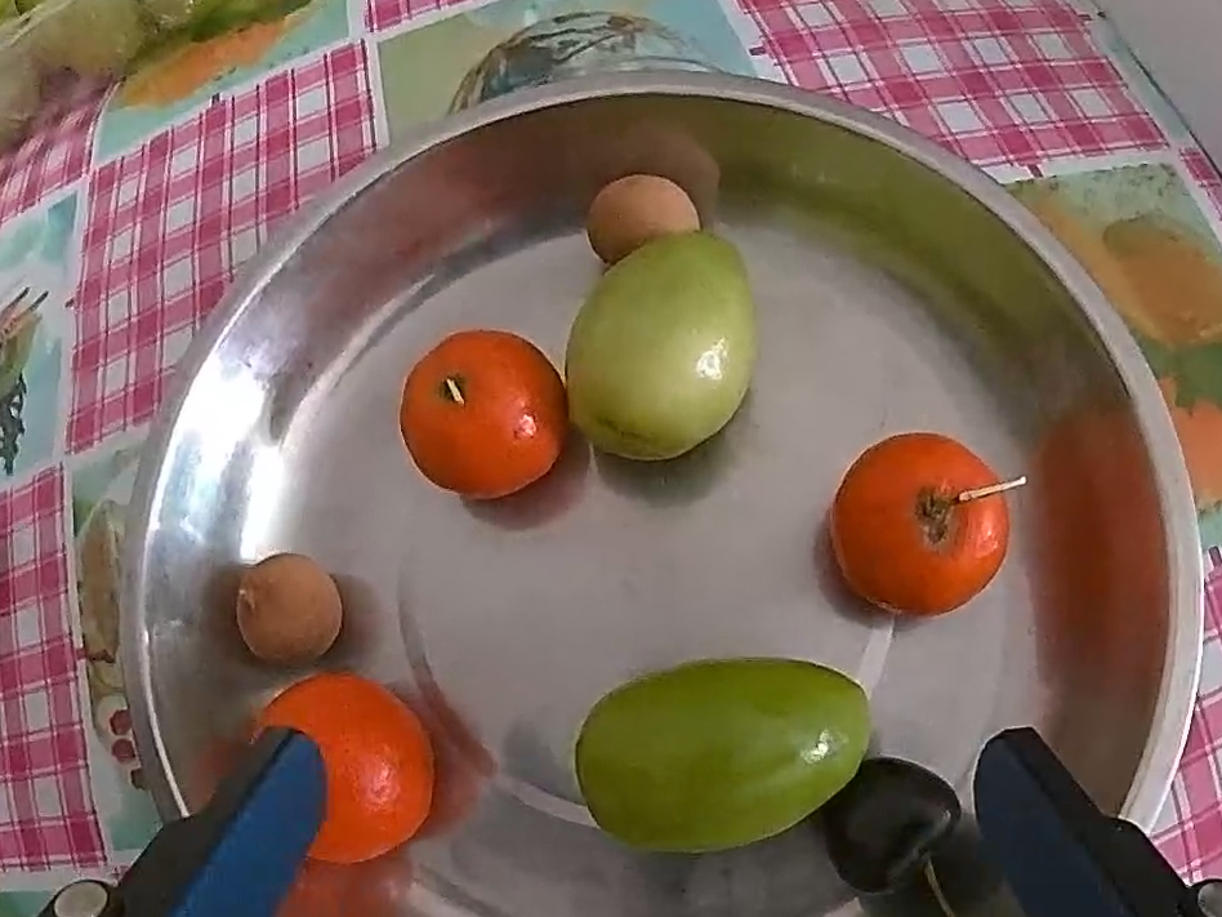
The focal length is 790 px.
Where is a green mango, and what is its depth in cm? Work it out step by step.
Position in the image: (721, 752)
Endpoints: (575, 762), (864, 749)
Apparent size = sqrt((864 - 575)^2 + (762 - 749)^2) = 289 px
Physical size ≈ 5.5 cm
Distance from the camera = focal length * physical size / apparent size = 790 * 5.5 / 289 = 15.0 cm
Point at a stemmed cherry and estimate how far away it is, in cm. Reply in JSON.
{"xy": [888, 836], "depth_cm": 13.9}
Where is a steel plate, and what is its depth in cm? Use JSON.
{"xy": [1035, 324], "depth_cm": 16.1}
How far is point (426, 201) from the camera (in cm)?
18.4
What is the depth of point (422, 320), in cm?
19.6
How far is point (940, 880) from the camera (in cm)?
14.4
